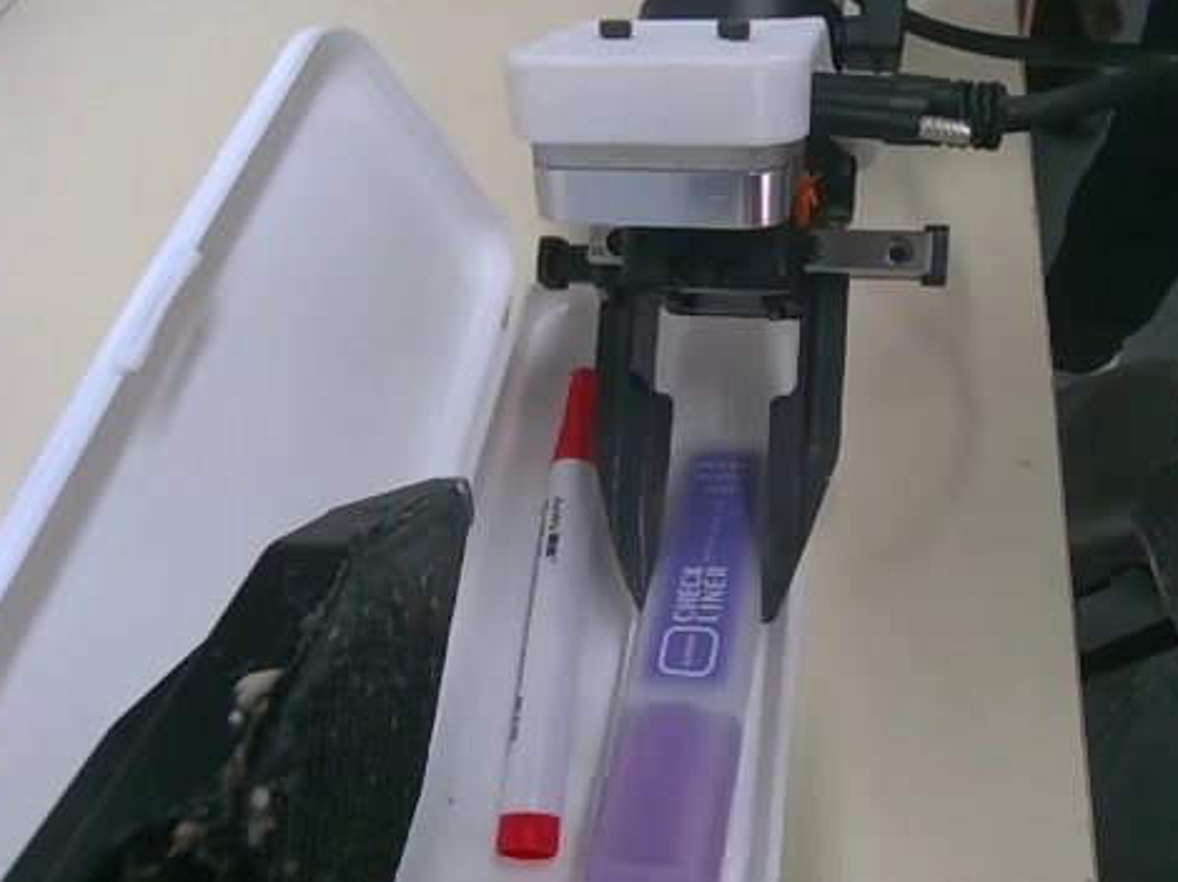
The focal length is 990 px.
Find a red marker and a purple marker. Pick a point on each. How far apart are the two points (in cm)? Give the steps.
Red marker: pixel (547, 667), depth: about 24.1 cm
Purple marker: pixel (660, 835), depth: about 20.0 cm
Difference across the image: about 3.9 cm
Depth difference = 24.1 - 20.0 = 4.1 cm
Total distance = sqrt(difference across the image^2 + depth difference^2) = sqrt(3.9^2 + 4.1^2) = 5.7 cm
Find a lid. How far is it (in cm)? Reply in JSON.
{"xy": [304, 359], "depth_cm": 22.1}
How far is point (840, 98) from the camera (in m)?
0.176
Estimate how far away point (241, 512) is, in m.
0.204
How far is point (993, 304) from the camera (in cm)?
31.4
